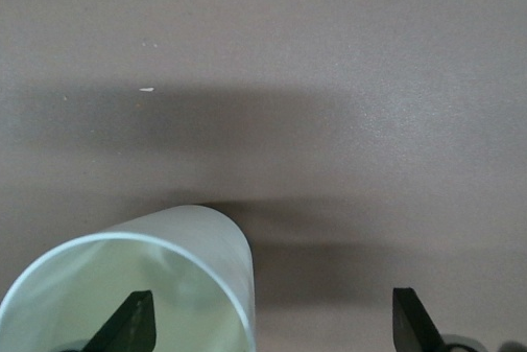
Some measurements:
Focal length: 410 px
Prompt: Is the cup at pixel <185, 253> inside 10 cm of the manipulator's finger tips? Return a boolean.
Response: true

